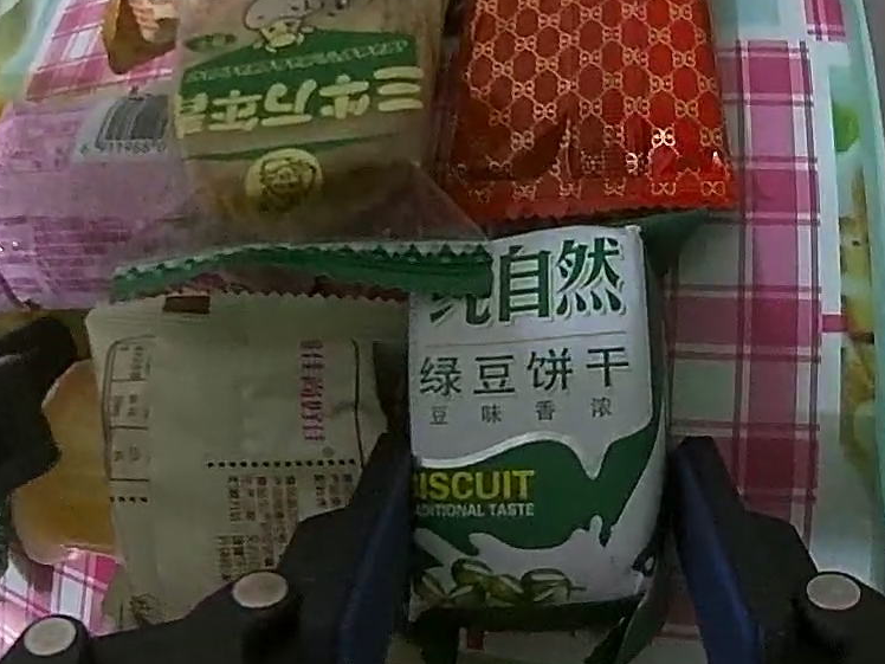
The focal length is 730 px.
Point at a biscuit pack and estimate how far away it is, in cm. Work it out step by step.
Location: (534, 423)
Endpoints: (534, 232), (540, 606)
Apparent size = √((540 − 534)² + (606 − 232)²) = 374 px
Real size ≈ 6.0 cm
Distance = focal length × real size ÷ apparent size = 730 × 6.0 ÷ 374 = 11.7 cm
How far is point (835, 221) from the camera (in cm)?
13.4
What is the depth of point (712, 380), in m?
0.131
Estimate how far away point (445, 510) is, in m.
0.107
